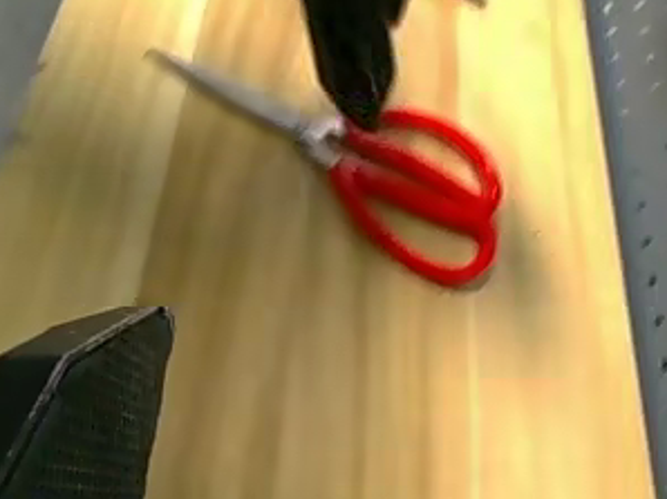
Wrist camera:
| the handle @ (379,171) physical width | 0.084 m |
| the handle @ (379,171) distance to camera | 0.393 m |
